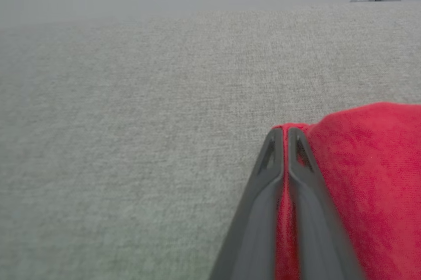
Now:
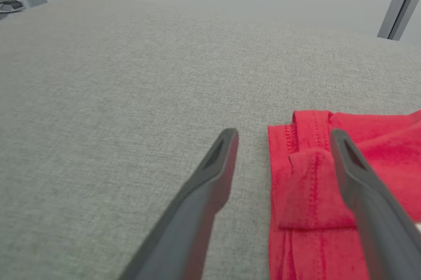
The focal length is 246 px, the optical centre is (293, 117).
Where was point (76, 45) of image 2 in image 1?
out of view
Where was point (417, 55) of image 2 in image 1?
out of view
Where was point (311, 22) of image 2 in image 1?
out of view
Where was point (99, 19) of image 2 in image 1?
out of view
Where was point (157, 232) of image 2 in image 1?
on the gripper
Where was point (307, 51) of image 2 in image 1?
[264, 87]
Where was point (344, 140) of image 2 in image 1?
moved
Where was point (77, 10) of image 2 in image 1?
out of view
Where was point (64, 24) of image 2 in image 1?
out of view
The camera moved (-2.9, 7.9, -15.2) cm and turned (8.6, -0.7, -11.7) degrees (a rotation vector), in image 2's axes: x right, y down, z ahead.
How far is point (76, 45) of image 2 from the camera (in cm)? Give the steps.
Match in image 1: out of view, so can't triangulate
Depth ≈ 24.1 cm
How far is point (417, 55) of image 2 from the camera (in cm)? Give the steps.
Match in image 1: out of view, so can't triangulate
Depth ≈ 32.4 cm
